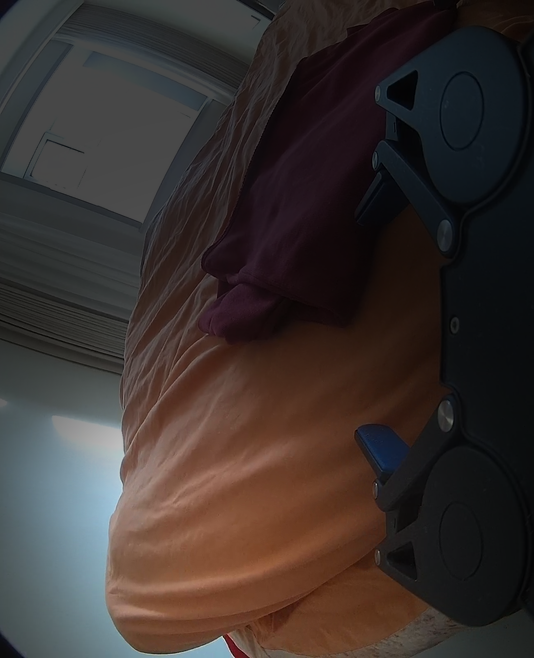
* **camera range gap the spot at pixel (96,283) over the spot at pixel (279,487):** 215.8 centimeters
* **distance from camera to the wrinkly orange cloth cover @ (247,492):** 17.6 centimeters
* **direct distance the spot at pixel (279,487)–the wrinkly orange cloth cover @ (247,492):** 2.5 centimeters
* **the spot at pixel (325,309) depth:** 17.7 centimeters
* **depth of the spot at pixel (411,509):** 8.1 centimeters
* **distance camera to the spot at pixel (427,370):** 14.5 centimeters
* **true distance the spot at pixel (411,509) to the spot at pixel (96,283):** 283.6 centimeters
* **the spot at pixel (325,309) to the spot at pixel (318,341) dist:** 2.2 centimeters
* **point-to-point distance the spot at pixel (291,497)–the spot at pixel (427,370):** 10.6 centimeters
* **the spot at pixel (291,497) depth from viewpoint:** 16.2 centimeters
